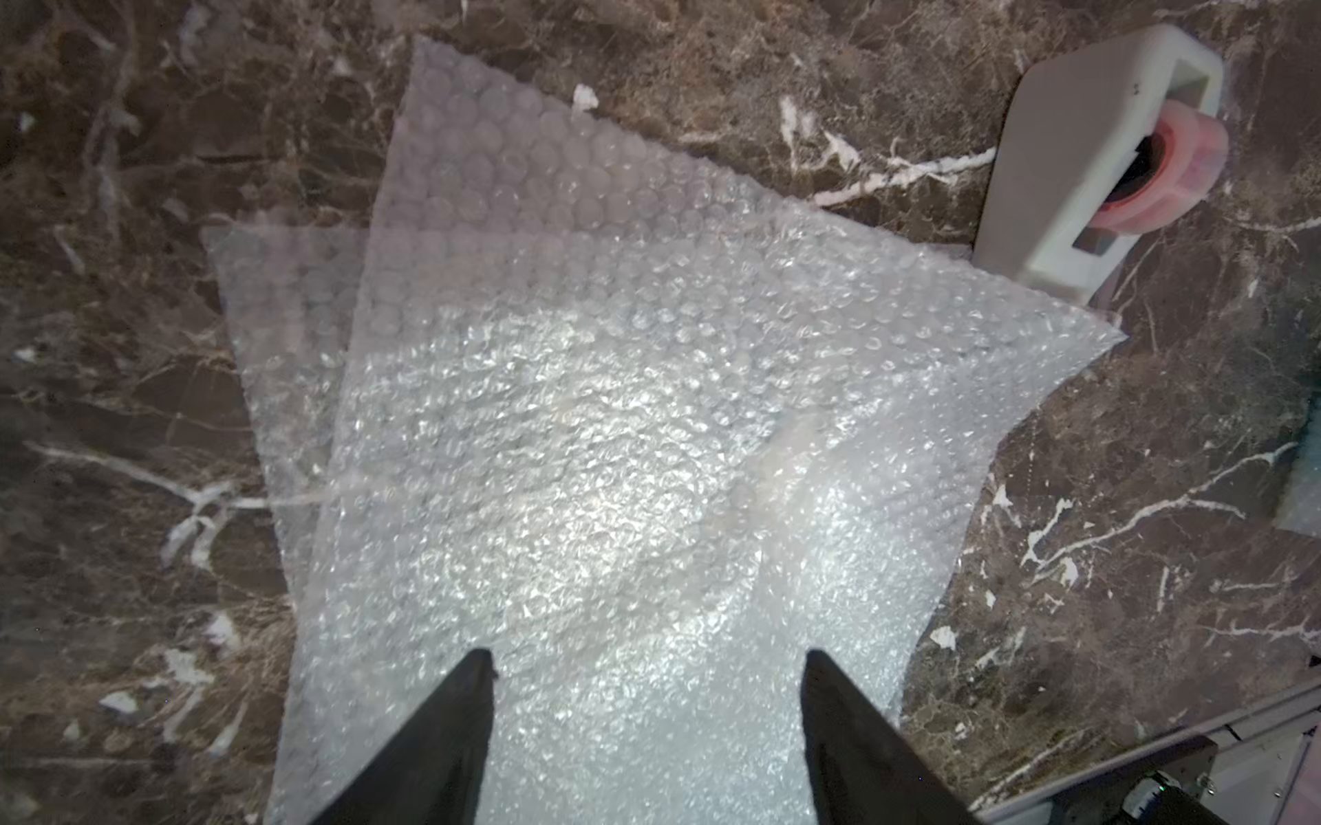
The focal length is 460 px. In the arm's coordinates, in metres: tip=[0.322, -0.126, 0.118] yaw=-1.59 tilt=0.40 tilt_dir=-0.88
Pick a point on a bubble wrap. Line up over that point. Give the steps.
Bubble wrap: at (609, 428)
Spot straight below the gripper: (569, 487)
Gap right in the image ≈ 0.018 m
Gap up in the image ≈ 0.022 m
Image right, in the arm's axes = (cos(yaw), sin(yaw)) = (cos(-1.59), sin(-1.59)) = (-0.019, -1.000)
Image up, in the arm's axes = (-sin(yaw), cos(yaw)) = (1.000, -0.019)
Move = gap right · image right + gap up · image up = 0.018 · (-0.019, -1.000) + 0.022 · (1.000, -0.019) = (0.022, -0.018) m
New position = tip + move = (0.322, -0.126) + (0.022, -0.018) = (0.344, -0.144) m
Distance to move = √(0.022² + (-0.018)²) = 0.028 m
Lined up before the move (within 0.02 m)? 0.028 ≥ 0.02, so no
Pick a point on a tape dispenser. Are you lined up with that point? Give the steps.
Tape dispenser: at (1094, 165)
Spot straight below the gripper: (569, 487)
Gap right in the image ≈ 0.212 m
Gap up in the image ≈ 0.122 m
Image right, in the arm's axes = (cos(yaw), sin(yaw)) = (cos(-1.59), sin(-1.59)) = (-0.019, -1.000)
Image up, in the arm's axes = (-sin(yaw), cos(yaw)) = (1.000, -0.019)
Move = gap right · image right + gap up · image up = 0.212 · (-0.019, -1.000) + 0.122 · (1.000, -0.019) = (0.118, -0.214) m
New position = tip + move = (0.322, -0.126) + (0.118, -0.214) = (0.440, -0.340) m
Distance to move = √(0.118² + (-0.214)²) = 0.244 m
Lined up (within 0.02 m)? 0.244 ≥ 0.02, so no
